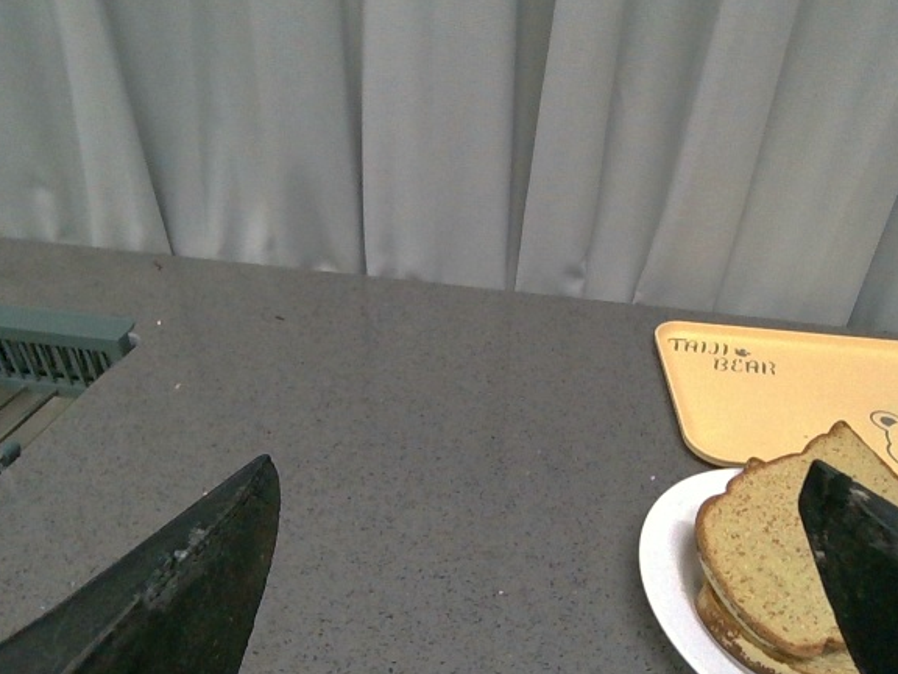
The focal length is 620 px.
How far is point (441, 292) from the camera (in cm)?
74.6
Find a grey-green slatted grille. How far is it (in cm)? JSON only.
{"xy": [50, 348], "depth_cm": 64.5}
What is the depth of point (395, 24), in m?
0.604
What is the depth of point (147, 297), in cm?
70.3
